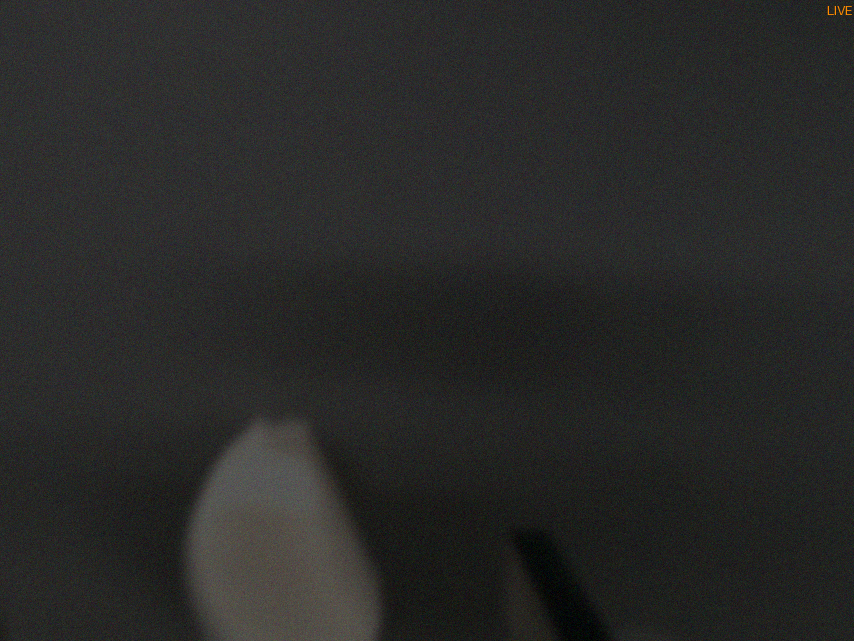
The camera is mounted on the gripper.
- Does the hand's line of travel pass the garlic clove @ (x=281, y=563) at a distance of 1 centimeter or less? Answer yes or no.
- No
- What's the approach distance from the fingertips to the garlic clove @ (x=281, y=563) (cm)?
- 6.8 centimeters
